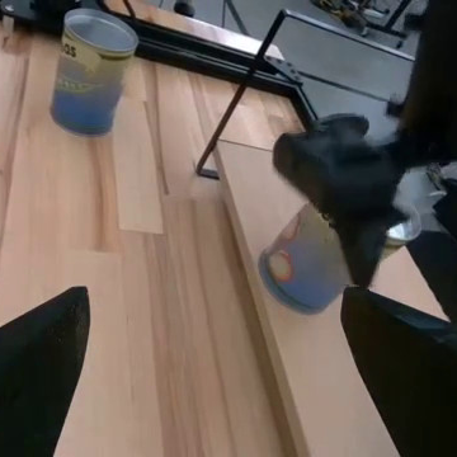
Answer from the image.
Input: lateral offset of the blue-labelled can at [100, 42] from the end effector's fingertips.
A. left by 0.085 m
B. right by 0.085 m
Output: A
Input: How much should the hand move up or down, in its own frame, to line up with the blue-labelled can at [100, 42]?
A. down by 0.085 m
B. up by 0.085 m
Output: B
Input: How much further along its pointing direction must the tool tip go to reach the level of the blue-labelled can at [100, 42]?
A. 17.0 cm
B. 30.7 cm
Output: B
